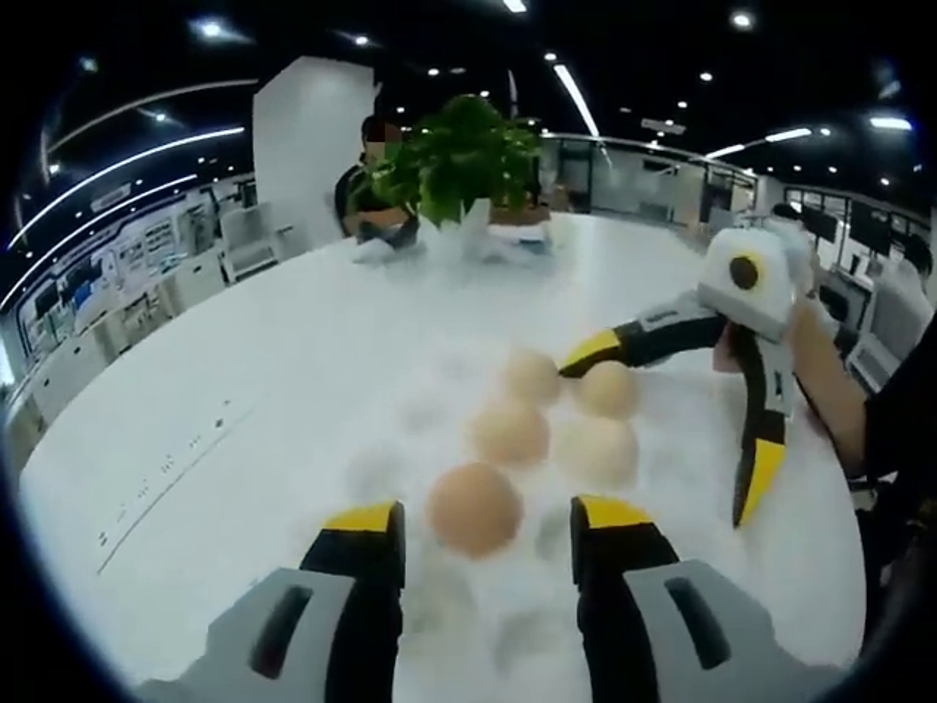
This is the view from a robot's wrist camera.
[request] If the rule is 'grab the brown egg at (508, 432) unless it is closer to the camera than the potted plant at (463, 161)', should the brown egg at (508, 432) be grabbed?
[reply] no
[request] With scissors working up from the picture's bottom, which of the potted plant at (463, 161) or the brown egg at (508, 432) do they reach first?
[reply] the brown egg
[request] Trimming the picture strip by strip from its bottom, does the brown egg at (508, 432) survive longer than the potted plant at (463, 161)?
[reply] no
